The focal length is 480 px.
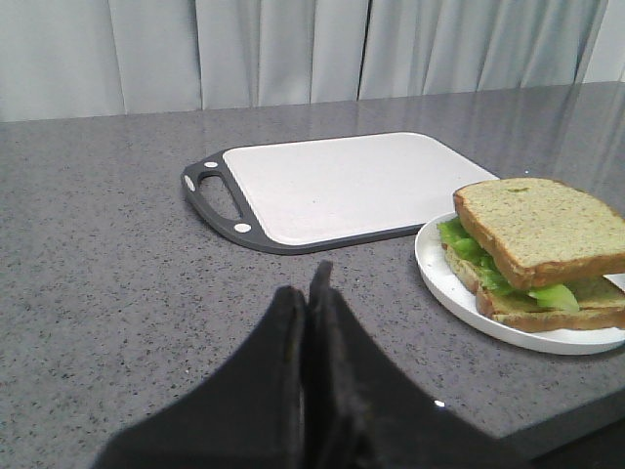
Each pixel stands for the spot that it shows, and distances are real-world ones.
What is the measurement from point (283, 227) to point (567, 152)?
1.524 ft

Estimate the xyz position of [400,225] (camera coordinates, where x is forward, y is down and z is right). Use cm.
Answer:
(46.8, 1.2, 8.6)

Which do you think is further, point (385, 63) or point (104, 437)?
point (385, 63)

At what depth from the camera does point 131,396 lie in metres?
0.29

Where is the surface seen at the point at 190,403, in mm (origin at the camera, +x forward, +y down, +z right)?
(68, 27, -17)

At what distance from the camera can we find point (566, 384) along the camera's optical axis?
314 mm

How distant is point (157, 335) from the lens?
1.089 ft

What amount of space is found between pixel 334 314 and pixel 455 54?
2.941 feet

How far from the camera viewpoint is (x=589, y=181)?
0.60 metres

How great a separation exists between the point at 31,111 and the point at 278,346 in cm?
72.7

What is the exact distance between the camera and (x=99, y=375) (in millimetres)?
300

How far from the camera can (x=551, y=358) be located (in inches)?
13.11

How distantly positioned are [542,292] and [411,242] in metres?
0.14

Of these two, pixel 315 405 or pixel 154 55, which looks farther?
pixel 154 55

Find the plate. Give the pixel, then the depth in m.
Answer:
(439, 279), 0.397 m

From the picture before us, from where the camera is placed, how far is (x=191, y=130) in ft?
2.24

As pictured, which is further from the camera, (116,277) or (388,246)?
(388,246)

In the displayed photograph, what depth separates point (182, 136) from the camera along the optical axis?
2.163ft
